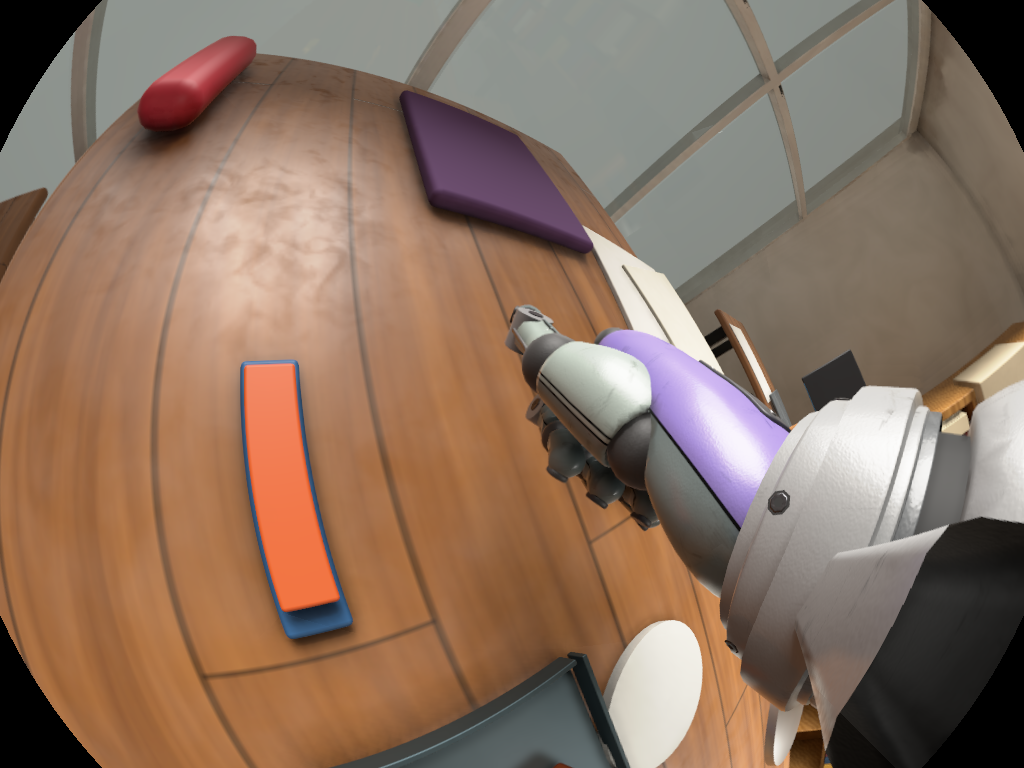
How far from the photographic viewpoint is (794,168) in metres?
1.023

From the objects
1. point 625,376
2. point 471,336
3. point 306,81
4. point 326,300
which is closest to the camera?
point 625,376

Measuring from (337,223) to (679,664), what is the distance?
445mm

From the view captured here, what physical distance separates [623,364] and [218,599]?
0.591 ft

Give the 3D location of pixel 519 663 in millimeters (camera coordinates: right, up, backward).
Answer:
(4, -156, -144)

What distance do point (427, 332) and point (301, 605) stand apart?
17.3 cm

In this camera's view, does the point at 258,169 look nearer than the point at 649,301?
Yes

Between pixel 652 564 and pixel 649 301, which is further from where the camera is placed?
pixel 649 301

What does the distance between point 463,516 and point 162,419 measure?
0.542ft

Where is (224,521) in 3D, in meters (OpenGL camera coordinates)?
(-0.124, -0.059, -0.100)

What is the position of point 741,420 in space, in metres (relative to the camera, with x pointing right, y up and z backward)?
(0.047, -0.007, -0.058)

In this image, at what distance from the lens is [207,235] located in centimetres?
14.0

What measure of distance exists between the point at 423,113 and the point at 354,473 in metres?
0.454

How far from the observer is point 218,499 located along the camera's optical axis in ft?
0.336

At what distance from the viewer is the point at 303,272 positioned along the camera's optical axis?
0.581ft

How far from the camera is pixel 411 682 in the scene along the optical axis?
11.1cm

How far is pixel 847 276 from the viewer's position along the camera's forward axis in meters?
1.375

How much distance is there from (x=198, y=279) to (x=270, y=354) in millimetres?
73

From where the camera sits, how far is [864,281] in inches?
50.31

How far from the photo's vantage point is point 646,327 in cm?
42.4

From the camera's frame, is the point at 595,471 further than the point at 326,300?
No

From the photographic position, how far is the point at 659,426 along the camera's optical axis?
0.236 feet

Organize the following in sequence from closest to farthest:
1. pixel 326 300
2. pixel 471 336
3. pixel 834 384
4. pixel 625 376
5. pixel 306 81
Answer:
pixel 625 376 → pixel 326 300 → pixel 471 336 → pixel 306 81 → pixel 834 384
